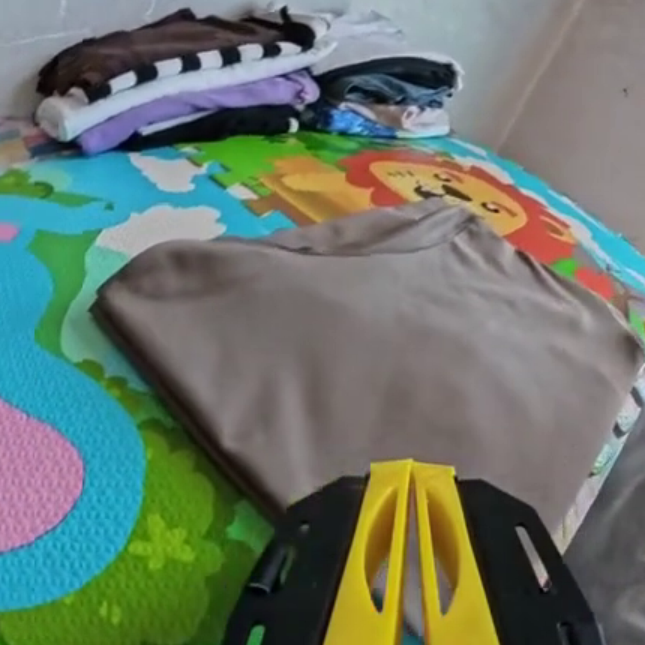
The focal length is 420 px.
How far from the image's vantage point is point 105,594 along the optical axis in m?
0.19

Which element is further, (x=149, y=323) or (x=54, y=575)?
(x=149, y=323)

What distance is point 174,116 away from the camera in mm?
696

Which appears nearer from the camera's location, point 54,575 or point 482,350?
point 54,575

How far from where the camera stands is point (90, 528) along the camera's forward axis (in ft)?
0.71

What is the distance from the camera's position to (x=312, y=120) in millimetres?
914

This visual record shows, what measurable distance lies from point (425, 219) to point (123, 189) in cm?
40.0

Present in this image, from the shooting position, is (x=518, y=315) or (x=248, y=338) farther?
(x=518, y=315)

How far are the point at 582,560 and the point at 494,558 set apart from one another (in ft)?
1.90

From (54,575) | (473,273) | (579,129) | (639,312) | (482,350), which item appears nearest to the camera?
(54,575)

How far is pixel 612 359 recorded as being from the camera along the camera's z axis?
415mm

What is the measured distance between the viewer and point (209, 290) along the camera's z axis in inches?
13.89

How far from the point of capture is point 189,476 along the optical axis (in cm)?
25.5

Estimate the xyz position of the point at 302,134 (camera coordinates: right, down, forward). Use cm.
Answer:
(-5.6, -40.1, 89.1)

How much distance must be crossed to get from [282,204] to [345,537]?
0.54 metres

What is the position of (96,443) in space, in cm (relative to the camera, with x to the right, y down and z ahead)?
(-15.5, 6.9, 26.1)

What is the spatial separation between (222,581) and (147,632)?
5.2cm

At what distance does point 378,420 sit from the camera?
0.30 metres

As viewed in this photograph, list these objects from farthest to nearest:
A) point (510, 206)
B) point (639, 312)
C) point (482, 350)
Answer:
1. point (510, 206)
2. point (639, 312)
3. point (482, 350)

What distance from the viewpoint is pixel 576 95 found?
68.65 inches

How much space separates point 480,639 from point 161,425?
0.873 ft

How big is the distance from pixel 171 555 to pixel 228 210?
0.43 meters

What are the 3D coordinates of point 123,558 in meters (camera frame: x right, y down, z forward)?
(-0.122, 0.123, 0.207)
